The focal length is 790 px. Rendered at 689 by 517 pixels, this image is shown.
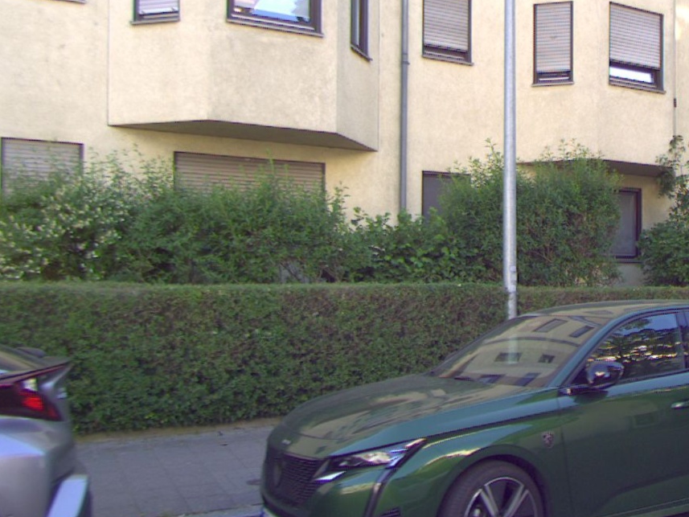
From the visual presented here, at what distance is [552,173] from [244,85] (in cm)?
444

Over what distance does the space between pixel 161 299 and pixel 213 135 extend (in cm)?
392

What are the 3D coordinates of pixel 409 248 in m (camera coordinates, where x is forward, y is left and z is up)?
(9.99, -0.83, 0.12)

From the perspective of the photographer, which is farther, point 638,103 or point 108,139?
point 638,103

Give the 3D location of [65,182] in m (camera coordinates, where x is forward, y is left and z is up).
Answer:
(9.16, 2.91, 0.79)

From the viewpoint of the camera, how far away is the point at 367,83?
11684mm

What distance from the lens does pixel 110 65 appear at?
34.5 ft

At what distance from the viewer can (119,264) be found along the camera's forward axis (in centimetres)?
902

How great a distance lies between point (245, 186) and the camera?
11.3 meters

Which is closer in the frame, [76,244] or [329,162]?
[76,244]

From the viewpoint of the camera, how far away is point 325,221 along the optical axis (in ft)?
31.1

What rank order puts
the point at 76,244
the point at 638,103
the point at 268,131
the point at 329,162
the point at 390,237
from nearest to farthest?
the point at 76,244 → the point at 390,237 → the point at 268,131 → the point at 329,162 → the point at 638,103

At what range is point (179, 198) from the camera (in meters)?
9.50

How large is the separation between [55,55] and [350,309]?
197 inches

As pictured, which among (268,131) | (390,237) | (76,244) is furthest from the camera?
(268,131)

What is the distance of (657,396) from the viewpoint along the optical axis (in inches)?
177

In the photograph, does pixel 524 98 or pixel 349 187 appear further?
pixel 524 98

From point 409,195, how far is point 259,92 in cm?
292

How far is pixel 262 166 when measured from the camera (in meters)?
11.4

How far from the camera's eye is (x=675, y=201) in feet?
41.4

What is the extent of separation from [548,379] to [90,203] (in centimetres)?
591

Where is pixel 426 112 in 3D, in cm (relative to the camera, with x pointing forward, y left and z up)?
(1222, -128, 216)

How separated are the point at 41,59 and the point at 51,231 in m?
2.83
